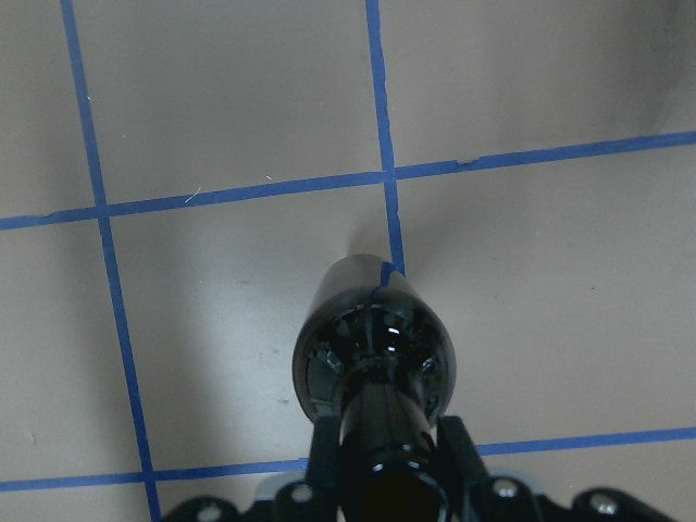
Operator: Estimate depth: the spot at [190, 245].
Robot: ~41.9 centimetres.
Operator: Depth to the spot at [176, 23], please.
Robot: ~39.6 centimetres.
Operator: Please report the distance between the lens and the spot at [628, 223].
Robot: ~39.3 centimetres.
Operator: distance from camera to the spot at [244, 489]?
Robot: ~44.6 centimetres.
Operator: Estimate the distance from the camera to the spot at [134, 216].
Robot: ~41.9 centimetres.
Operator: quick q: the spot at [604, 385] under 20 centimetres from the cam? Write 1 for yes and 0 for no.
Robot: 0
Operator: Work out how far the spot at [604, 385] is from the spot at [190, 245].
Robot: ~36.1 centimetres.
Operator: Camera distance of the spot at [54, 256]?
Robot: ~42.9 centimetres.
